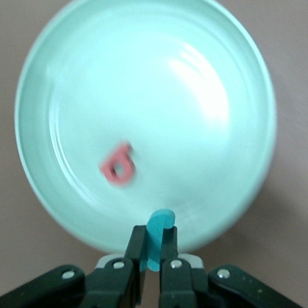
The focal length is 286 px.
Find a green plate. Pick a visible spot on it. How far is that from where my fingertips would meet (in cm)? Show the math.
Where the fingertips would meet: pixel (154, 242), depth ≈ 16.4 cm
Green plate: pixel (228, 44), depth ≈ 19.4 cm
Ahead = object depth - fingertip depth = 19.4 - 16.4 = 3.0 cm
Right of the fingertips ≈ 4.9 cm
Down from the fingertips ≈ -12.4 cm
Total distance = √(ahead² + right² + down²) = √(3.0² + 4.9² + (-12.4)²) = 13.7 cm
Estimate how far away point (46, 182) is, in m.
0.23
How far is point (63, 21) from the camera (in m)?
0.21
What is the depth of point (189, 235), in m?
0.20
